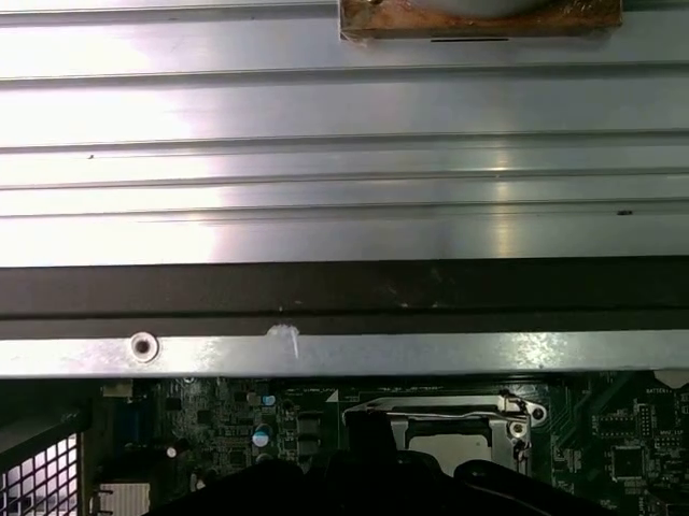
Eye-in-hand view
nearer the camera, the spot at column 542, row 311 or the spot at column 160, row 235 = The spot at column 542, row 311.
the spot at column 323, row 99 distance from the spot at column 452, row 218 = 4.0 inches.
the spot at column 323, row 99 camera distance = 9.7 inches.
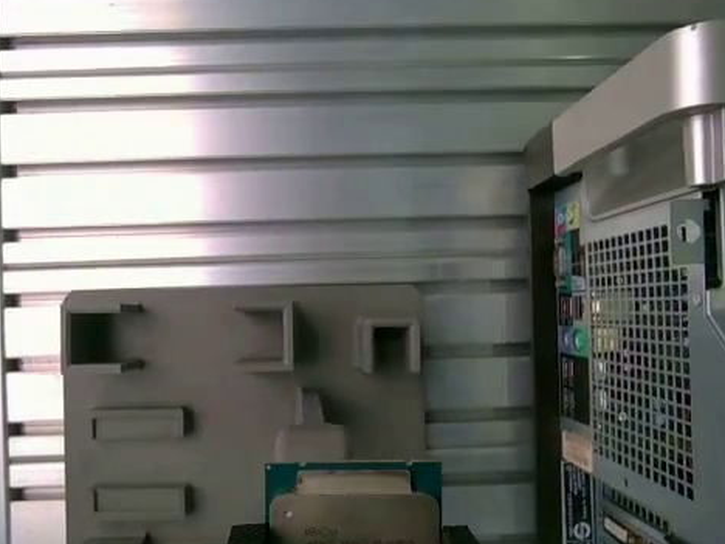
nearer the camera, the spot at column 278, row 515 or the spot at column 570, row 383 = The spot at column 278, row 515.
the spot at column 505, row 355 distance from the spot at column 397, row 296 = 3.1 inches.
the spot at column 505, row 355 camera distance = 15.3 inches.
